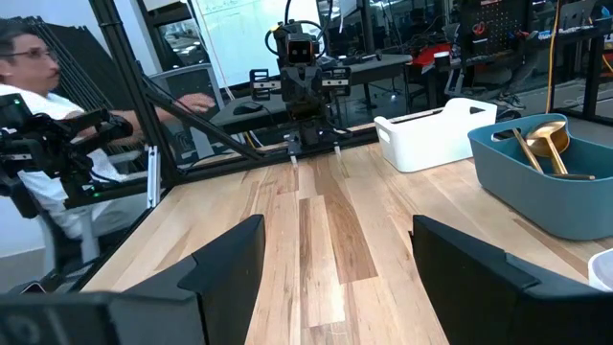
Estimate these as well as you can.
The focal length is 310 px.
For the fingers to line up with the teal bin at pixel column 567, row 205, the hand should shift 24 cm to the right.
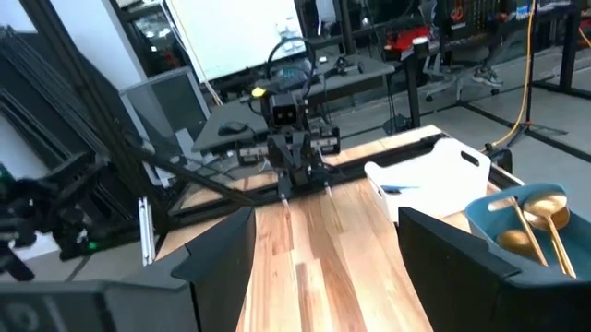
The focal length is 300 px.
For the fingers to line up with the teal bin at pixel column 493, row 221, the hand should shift 28 cm to the right.
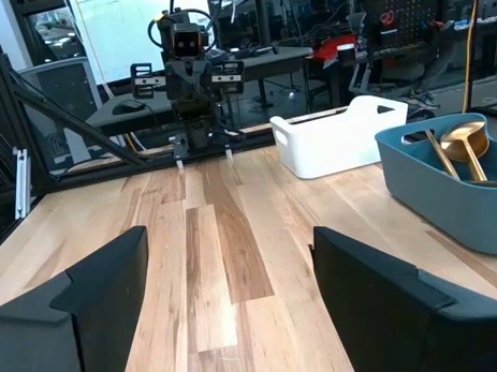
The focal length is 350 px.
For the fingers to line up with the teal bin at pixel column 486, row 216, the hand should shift 24 cm to the right.
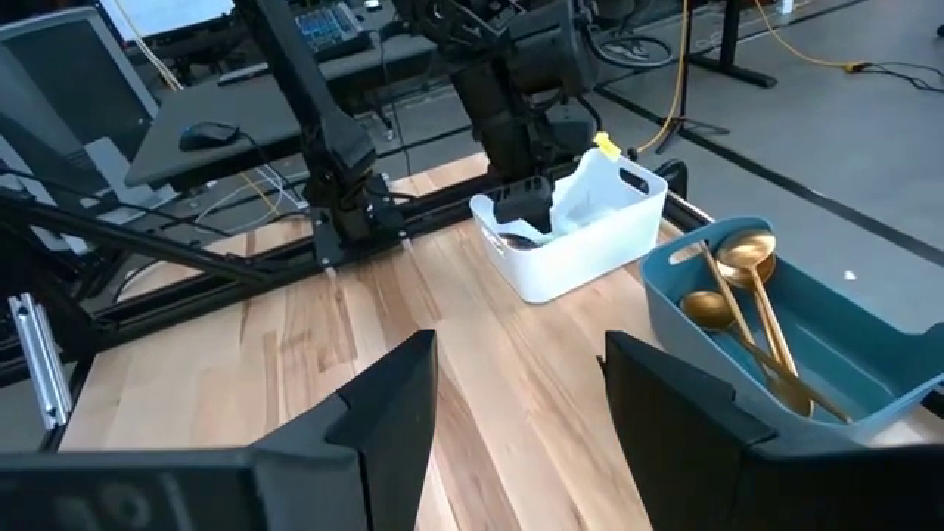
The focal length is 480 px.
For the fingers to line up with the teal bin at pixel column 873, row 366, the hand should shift 30 cm to the right.
